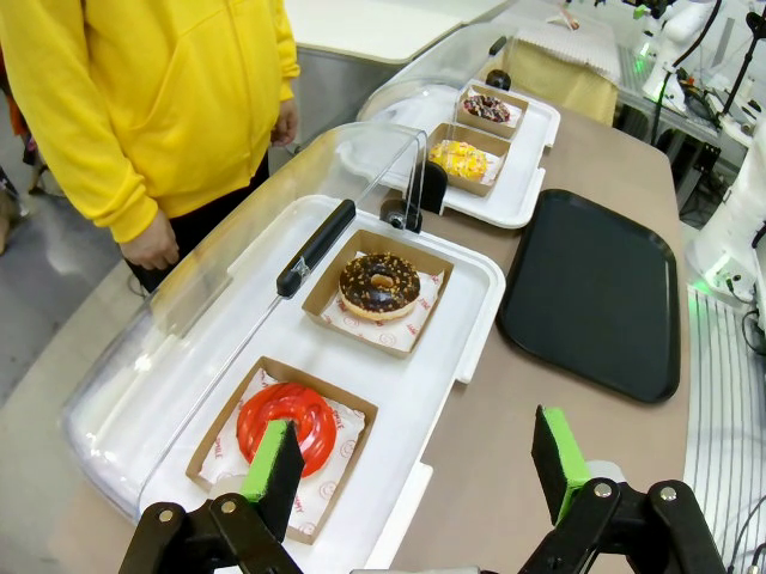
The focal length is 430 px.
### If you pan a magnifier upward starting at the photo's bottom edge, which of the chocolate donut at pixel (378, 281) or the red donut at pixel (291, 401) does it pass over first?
the red donut

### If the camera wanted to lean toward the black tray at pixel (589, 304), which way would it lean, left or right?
right

